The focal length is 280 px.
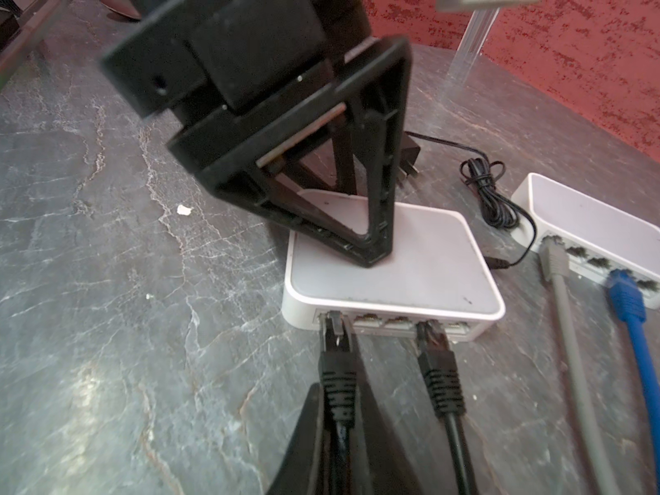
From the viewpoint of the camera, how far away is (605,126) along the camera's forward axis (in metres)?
0.45

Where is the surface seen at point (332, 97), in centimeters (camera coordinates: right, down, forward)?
(0.1, -3.6, 7.0)

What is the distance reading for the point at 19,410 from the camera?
0.305 ft

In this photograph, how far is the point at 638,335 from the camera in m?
0.15

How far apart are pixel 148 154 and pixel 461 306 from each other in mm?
204

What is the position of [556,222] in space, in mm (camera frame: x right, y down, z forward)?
(154, -16, 186)

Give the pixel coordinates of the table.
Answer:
[71,299]

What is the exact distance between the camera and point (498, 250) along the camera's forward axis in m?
0.19

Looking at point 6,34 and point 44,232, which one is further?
point 6,34

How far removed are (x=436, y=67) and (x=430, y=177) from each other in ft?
1.09

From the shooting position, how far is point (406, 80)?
7.4 cm

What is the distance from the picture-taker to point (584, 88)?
465 mm

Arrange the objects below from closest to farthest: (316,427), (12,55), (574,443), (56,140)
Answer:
(316,427)
(574,443)
(56,140)
(12,55)

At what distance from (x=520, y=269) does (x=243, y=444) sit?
184 millimetres

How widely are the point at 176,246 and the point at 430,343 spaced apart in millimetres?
129

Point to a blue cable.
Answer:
(637, 334)

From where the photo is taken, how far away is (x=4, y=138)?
166 millimetres

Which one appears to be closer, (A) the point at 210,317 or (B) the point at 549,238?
(A) the point at 210,317

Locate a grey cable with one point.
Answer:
(564, 299)

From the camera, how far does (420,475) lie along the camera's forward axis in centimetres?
10.2
